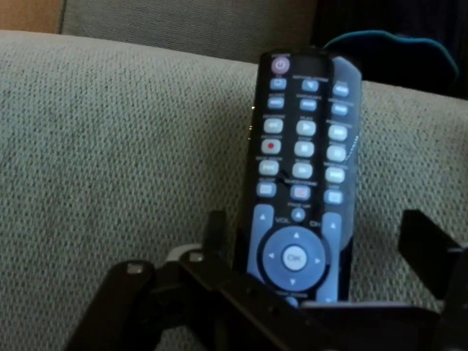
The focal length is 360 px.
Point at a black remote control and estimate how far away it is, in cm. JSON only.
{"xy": [295, 227], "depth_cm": 14.4}
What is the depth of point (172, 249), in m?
0.165
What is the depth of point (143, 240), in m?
0.172
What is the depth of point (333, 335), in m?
0.075
